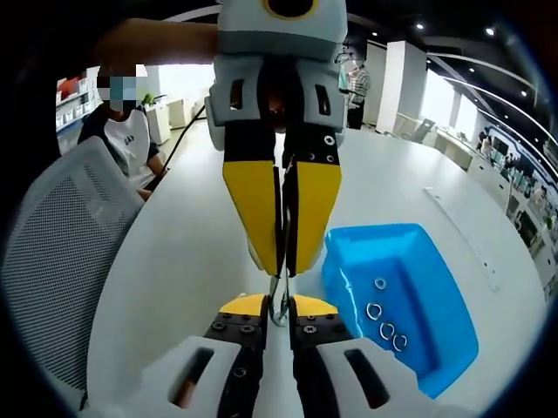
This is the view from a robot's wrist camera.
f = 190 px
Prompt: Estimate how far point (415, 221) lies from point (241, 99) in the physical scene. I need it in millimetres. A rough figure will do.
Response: Approximately 306 millimeters.

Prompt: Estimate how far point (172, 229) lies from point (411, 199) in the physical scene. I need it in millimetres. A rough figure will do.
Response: Approximately 412 millimeters.

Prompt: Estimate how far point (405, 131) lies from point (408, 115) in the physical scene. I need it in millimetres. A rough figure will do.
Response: Approximately 692 millimeters.

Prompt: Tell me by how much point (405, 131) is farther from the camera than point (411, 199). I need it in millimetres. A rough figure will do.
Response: Around 2401 millimeters, I think.

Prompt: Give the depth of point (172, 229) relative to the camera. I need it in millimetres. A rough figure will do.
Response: 212 millimeters.

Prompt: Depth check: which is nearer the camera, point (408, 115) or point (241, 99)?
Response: Pretty sure it's point (241, 99).

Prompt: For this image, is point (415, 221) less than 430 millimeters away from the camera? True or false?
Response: true

